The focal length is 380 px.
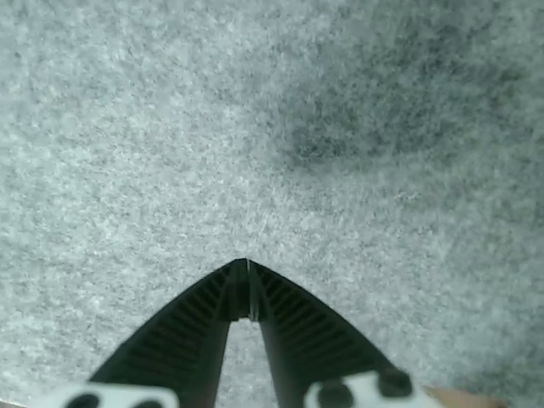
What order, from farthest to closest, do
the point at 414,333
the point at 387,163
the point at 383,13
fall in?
the point at 414,333
the point at 387,163
the point at 383,13

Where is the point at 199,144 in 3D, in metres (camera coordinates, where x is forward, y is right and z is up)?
(0.160, -0.030, 0.025)

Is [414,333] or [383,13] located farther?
[414,333]

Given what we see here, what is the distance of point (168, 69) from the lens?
0.489 feet

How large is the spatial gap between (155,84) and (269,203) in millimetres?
67

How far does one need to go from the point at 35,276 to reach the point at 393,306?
171 mm

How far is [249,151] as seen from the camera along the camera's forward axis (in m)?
0.160

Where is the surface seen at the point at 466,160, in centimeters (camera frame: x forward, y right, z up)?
(16.2, 8.2, 1.9)

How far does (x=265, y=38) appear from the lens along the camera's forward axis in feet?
0.476

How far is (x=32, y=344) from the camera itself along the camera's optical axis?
197 millimetres

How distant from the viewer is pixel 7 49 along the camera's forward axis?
0.482 ft

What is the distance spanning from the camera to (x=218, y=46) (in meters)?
0.146

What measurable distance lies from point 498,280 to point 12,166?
224 millimetres

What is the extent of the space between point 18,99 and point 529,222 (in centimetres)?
22.3

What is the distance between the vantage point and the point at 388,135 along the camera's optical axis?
0.158 metres

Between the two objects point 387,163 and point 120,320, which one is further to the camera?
point 120,320

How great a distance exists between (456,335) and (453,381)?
0.028 meters

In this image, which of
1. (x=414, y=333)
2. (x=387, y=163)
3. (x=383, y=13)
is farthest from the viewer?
(x=414, y=333)

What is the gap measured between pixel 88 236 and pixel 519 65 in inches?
7.62

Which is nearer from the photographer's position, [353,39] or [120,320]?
[353,39]

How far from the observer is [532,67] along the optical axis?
0.148m

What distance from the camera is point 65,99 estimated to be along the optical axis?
0.153 meters

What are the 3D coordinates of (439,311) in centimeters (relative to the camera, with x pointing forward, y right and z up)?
(18.6, 8.1, -5.1)
